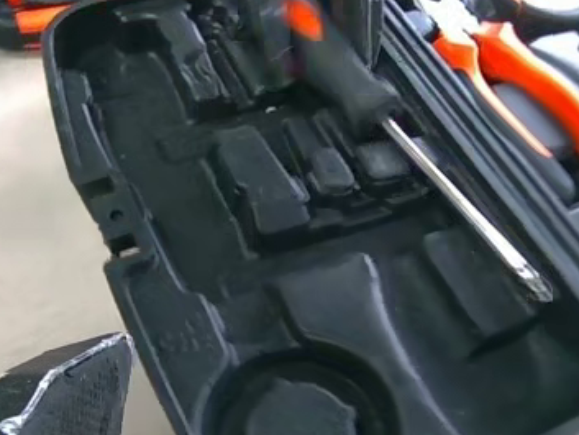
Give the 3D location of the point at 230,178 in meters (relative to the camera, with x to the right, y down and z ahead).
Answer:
(-0.021, -0.014, 0.236)

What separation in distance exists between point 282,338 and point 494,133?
4.61 inches

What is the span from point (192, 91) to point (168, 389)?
135mm

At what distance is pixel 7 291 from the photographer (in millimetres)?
221

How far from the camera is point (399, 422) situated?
174mm

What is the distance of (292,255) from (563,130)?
12.9 cm

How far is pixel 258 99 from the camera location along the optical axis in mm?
272

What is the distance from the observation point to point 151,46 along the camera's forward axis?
0.941ft

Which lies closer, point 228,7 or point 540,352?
point 540,352

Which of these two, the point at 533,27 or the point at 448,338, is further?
the point at 533,27

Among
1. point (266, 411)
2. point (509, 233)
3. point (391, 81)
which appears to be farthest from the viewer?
point (391, 81)

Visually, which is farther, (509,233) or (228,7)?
(228,7)

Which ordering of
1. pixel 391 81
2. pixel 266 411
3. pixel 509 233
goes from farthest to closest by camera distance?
pixel 391 81, pixel 509 233, pixel 266 411

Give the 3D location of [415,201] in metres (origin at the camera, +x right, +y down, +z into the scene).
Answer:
(0.046, -0.006, 0.234)

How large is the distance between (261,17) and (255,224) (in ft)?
0.299

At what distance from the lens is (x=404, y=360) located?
0.188 metres

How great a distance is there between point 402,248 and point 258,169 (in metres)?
0.059

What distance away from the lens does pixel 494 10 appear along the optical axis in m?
0.313

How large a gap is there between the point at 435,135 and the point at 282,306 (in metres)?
0.096

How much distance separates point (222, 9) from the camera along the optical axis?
0.962 ft

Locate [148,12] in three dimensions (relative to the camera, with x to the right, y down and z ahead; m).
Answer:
(-0.060, -0.087, 0.287)

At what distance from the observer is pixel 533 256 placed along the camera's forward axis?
0.703 ft

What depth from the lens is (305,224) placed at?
0.742ft
